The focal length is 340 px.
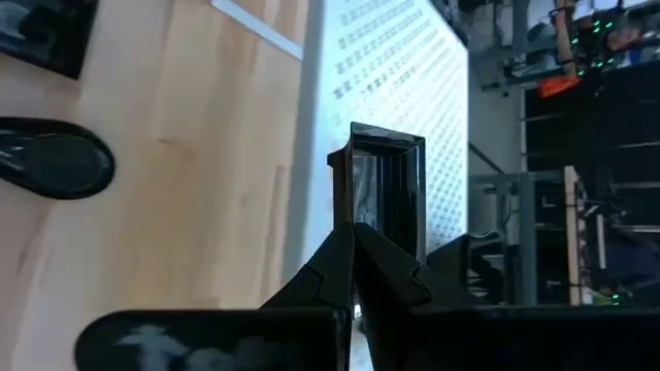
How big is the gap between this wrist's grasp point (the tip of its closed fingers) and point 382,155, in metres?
0.052

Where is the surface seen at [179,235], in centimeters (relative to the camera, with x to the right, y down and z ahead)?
(-12.2, 4.2, 27.5)

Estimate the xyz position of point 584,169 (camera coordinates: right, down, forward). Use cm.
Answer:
(247.2, -13.8, 323.4)

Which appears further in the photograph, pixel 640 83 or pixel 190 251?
pixel 640 83

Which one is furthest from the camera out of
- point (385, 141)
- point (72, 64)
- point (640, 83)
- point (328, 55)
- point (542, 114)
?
point (542, 114)

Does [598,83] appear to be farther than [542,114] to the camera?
No

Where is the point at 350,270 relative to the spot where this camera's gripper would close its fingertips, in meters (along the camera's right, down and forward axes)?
(-0.006, 0.001, -0.035)

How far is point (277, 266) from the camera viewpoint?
351 millimetres

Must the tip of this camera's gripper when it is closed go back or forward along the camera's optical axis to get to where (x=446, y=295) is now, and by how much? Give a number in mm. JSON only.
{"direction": "back", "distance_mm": 45}

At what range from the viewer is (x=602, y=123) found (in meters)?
3.521

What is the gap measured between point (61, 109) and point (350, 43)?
0.193 meters

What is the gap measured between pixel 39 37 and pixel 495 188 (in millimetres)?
3465

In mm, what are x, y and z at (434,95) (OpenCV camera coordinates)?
(95, -79, 301)

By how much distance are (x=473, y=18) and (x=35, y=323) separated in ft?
12.786

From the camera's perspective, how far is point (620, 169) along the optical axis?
10.886 feet

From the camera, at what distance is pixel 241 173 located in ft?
1.062

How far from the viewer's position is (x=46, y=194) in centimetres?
20.6

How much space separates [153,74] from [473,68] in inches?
143.24

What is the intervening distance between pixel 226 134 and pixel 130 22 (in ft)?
0.368

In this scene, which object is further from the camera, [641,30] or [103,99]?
[641,30]

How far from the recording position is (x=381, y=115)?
0.759 feet

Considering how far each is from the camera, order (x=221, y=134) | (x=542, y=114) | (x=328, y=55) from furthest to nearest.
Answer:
(x=542, y=114), (x=221, y=134), (x=328, y=55)

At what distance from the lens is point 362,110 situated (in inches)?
8.43

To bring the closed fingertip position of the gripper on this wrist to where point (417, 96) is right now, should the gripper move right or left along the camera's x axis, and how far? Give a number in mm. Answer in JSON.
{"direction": "right", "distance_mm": 61}

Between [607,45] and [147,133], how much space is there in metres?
4.024

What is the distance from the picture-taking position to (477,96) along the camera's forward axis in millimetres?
3486

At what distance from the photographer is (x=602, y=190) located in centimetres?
302.5
